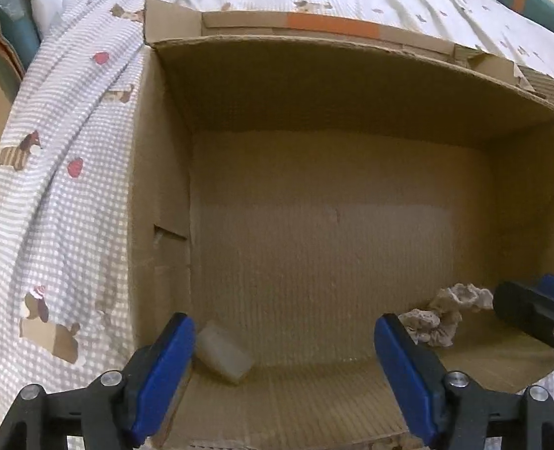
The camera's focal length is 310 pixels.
* **the surface at x=448, y=152 vs the surface at x=468, y=122 closest:** The surface at x=468, y=122
* **the surface at x=193, y=389-to-surface at x=378, y=308 depth gap:** 5.1 centimetres
* **distance from camera to the surface at x=247, y=286:** 20.8 centimetres
* **the surface at x=96, y=225 camera range:** 23.4 centimetres
* **viewer distance to the surface at x=438, y=56:** 28.0 centimetres
